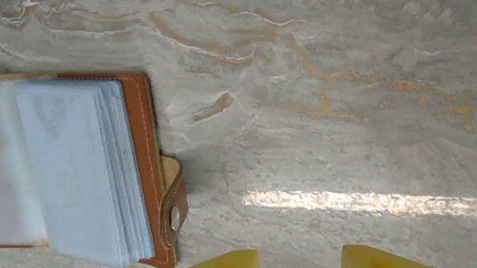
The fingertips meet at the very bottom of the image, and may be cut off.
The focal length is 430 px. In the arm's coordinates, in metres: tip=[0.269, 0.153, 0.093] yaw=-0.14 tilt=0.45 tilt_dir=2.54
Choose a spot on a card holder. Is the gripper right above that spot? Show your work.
Card holder: at (164, 203)
Spot straight below the gripper: (383, 148)
Offset right in the picture ≈ -0.101 m
Offset up in the picture ≈ -0.036 m
Picture right, in the arm's axes = (cos(yaw), sin(yaw)) = (cos(-0.14), sin(-0.14)) = (0.990, -0.140)
Picture up, in the arm's axes = (-sin(yaw), cos(yaw)) = (0.140, 0.990)
Move = offset right × picture right + offset up × picture up = -0.101 × (0.990, -0.140) + (-0.036) × (0.140, 0.990) = (-0.105, -0.021) m
New position = tip + move = (0.269, 0.153) + (-0.105, -0.021) = (0.164, 0.132) m
Distance to move = √((-0.105)² + (-0.021)²) = 0.107 m
Lined up (within 0.02 m)? 0.107 ≥ 0.02, so no
